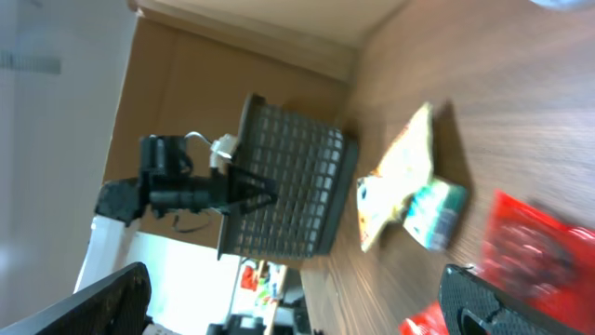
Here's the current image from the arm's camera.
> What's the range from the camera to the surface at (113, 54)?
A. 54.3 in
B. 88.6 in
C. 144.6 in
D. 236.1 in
B. 88.6 in
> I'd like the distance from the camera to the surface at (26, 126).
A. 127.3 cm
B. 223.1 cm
B. 223.1 cm
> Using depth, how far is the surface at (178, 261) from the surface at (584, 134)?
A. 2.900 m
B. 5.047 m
A. 2.900 m
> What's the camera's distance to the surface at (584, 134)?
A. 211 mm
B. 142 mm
A. 211 mm
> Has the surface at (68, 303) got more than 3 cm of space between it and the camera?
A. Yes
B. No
A. Yes
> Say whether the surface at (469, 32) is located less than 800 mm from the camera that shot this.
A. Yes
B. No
A. Yes
